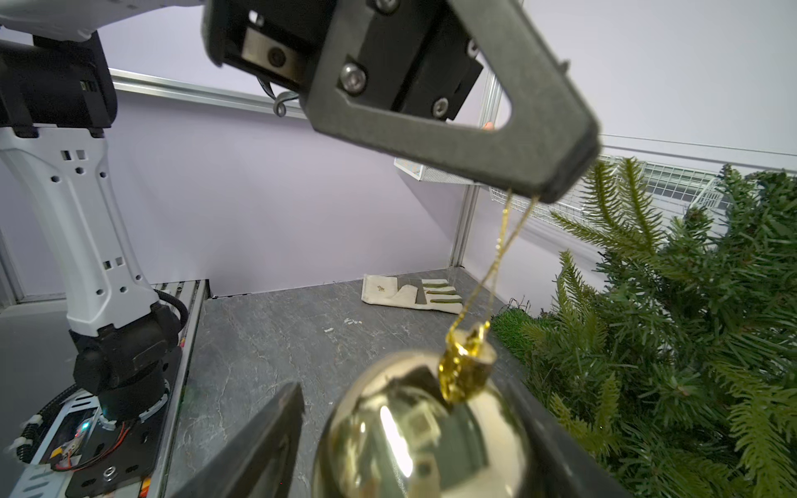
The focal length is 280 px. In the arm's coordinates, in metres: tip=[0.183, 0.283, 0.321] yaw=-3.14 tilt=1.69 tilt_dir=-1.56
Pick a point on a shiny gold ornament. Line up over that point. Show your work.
Shiny gold ornament: at (422, 422)
Where the gripper would land: (402, 401)
Gap right in the picture ≈ 0.003 m
Gap up in the picture ≈ -0.022 m
Picture right, in the arm's axes = (cos(yaw), sin(yaw)) = (cos(-3.14), sin(-3.14)) = (-1.000, -0.002)
Picture up, in the arm's axes = (-sin(yaw), cos(yaw)) = (0.002, -1.000)
Move = gap right * picture right + gap up * picture up = 0.003 * (-1.000, -0.002) + (-0.022) * (0.002, -1.000) = (-0.003, 0.022) m
Goal = tip + move = (0.183, 0.283) + (-0.003, 0.022) = (0.180, 0.305) m
Distance to move = sqrt((-0.003)^2 + 0.022^2) = 0.022 m
Lined up before moving (within 0.02 m)? 0.022 >= 0.02, so no
